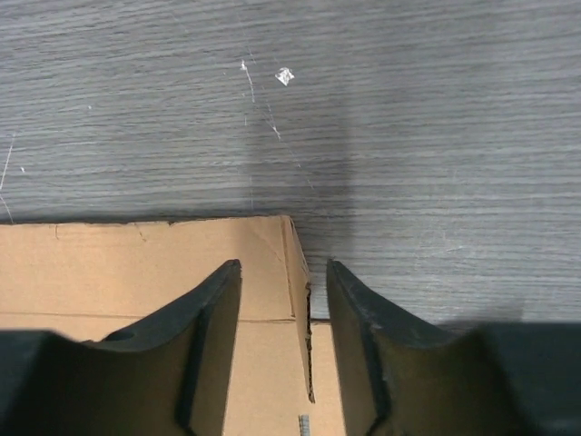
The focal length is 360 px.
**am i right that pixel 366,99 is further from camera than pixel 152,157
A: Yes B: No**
B

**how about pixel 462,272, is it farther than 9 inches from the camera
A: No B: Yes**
A

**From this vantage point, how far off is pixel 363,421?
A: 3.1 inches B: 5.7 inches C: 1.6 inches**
A

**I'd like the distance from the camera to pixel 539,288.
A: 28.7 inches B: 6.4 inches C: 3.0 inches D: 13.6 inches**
B

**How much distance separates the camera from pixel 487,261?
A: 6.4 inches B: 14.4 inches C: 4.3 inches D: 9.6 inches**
A

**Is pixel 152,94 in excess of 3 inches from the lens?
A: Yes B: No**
A

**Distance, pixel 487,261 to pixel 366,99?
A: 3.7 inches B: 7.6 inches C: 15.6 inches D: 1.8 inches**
A

